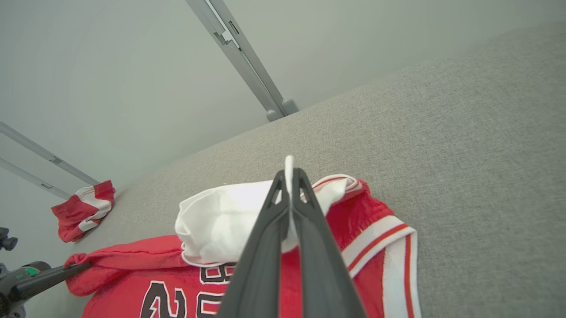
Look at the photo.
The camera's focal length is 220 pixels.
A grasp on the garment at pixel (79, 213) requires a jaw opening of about 8.5 cm.
